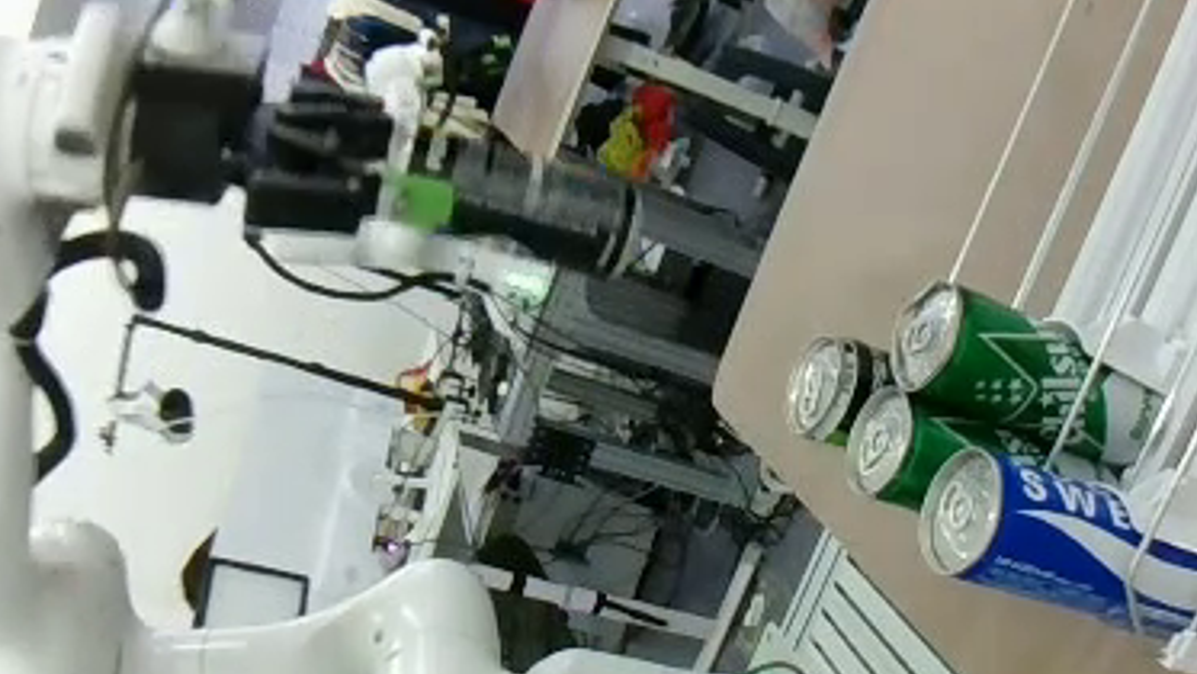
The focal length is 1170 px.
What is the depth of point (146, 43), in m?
0.481
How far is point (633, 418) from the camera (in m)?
3.019
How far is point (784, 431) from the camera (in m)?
0.946
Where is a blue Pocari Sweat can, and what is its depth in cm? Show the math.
Location: (1012, 527)
Edge pixels: (1050, 602), (1086, 482)
Size in pixels = √((1086 − 1050)² + (602 − 482)²) = 125 px
Physical size ≈ 5.0 cm
Distance from the camera = focal length × physical size / size in pixels = 1170 × 5.0 / 125 = 46.8 cm
